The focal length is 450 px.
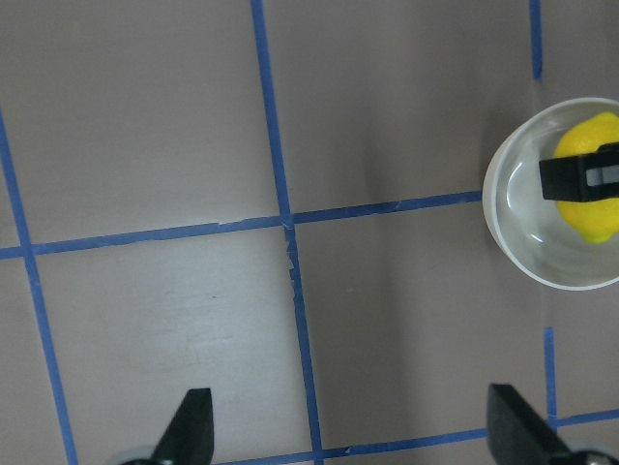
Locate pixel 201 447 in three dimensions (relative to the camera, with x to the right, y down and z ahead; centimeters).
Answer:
(-3.3, 6.3, 13.3)

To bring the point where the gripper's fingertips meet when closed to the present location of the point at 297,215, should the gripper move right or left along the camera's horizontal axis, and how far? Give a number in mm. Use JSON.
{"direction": "left", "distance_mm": 26}

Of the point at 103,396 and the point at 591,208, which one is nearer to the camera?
the point at 591,208

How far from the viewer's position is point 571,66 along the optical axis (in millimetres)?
407

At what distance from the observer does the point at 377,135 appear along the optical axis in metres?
0.409

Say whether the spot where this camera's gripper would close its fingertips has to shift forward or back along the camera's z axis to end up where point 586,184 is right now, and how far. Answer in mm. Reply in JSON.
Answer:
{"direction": "forward", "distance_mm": 130}

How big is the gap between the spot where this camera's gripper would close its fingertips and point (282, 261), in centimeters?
26.8

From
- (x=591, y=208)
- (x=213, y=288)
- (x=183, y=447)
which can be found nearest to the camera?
(x=183, y=447)

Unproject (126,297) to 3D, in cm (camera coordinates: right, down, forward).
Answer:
(-17.5, 6.0, 42.3)

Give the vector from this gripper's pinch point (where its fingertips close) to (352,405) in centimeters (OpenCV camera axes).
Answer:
(2.8, 11.3, 28.7)

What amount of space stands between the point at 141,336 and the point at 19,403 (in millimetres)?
138

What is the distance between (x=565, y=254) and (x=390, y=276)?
0.546ft

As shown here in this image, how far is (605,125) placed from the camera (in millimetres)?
334

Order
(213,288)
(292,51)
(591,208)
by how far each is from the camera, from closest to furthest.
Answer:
1. (591,208)
2. (292,51)
3. (213,288)

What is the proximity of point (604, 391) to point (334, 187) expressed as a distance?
1.141 feet

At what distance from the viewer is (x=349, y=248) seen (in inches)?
16.68

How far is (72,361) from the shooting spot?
1.410ft

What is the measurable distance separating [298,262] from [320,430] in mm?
174

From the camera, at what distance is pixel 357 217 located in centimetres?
41.9

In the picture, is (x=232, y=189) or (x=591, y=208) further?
(x=232, y=189)

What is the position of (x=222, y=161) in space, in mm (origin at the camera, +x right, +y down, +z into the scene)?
(-81, -66, 408)

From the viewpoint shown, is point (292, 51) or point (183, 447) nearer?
point (183, 447)

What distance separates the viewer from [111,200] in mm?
409

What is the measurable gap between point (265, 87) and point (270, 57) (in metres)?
0.026

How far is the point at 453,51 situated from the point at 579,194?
0.590ft

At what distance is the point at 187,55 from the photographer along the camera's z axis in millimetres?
393

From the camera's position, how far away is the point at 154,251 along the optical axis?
0.417m
